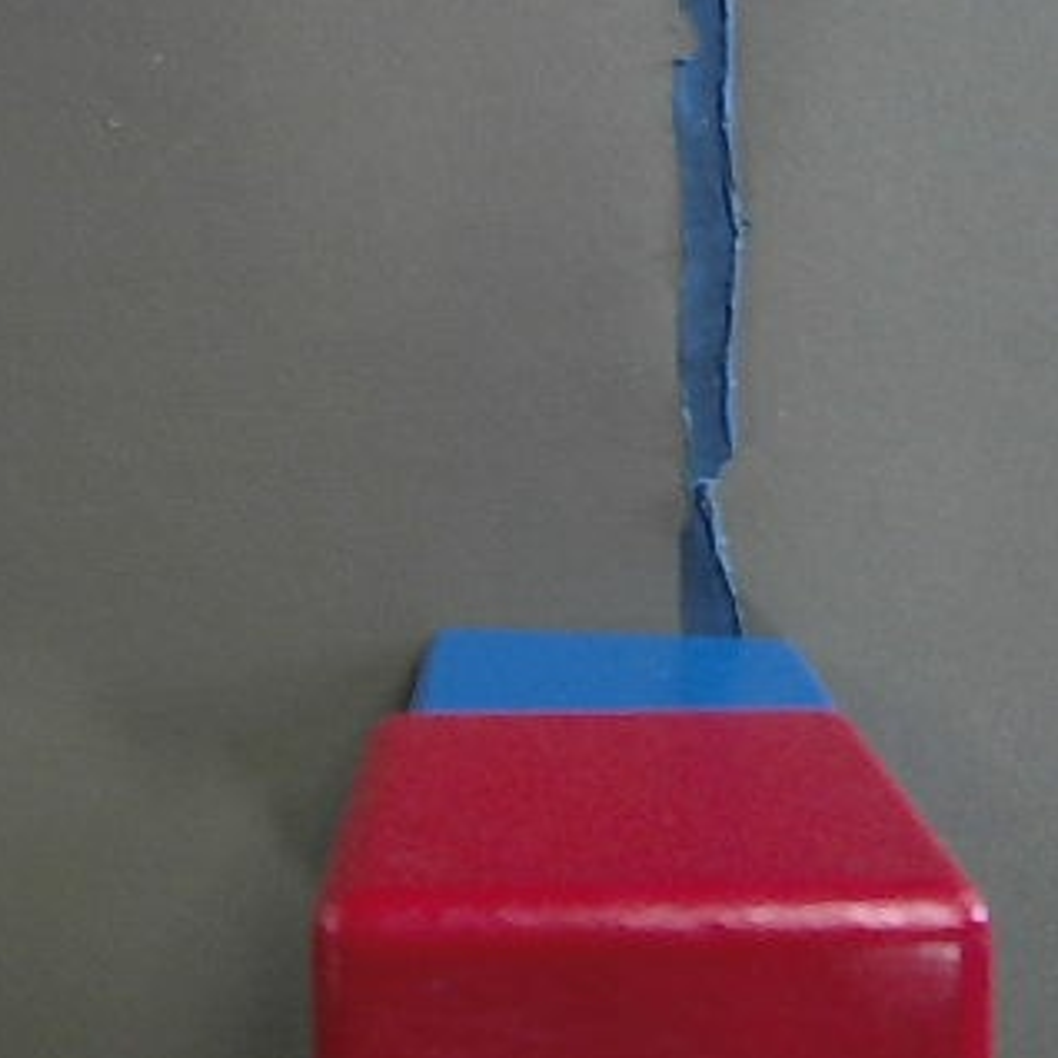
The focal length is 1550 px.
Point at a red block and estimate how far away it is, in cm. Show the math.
Position in the image: (590, 909)
Opposite edges: (321, 909), (983, 909)
Span in the image = 983 − 321 = 662 px
Physical span ≈ 5.9 cm
Depth = focal length × physical span ÷ span in the image = 1550 × 5.9 ÷ 662 = 13.8 cm
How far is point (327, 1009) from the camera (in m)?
0.14
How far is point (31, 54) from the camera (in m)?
0.21
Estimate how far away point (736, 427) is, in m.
0.21
